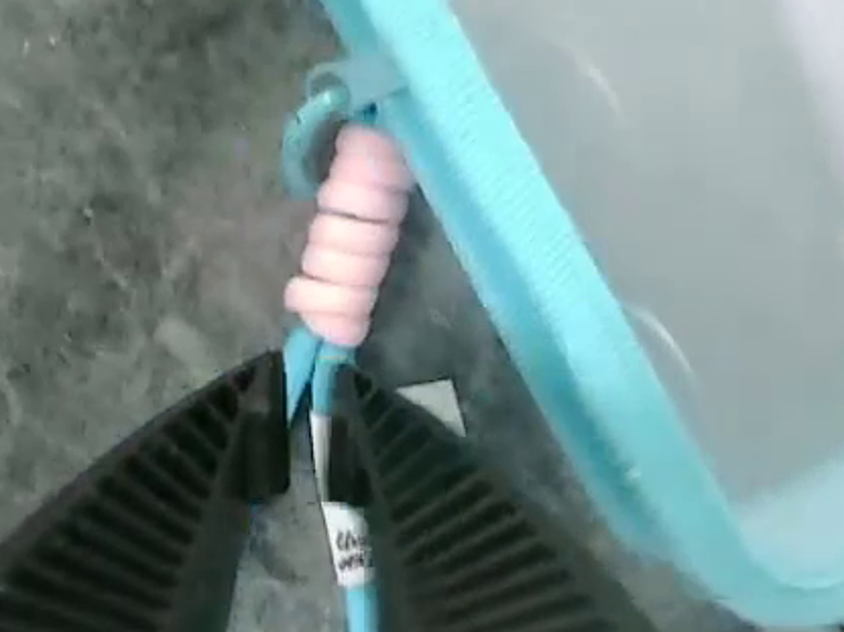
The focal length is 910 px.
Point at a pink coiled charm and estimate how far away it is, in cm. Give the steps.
Location: (363, 196)
Edges: (319, 334), (384, 135)
Span in the image = √((384 − 319)² + (334 − 135)²) = 209 px
Actual span ≈ 3.3 cm
Distance = focal length × actual span ÷ span in the image = 910 × 3.3 ÷ 209 = 14.4 cm
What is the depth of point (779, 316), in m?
0.168
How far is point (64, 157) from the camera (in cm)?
16.5
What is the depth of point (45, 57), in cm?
16.5
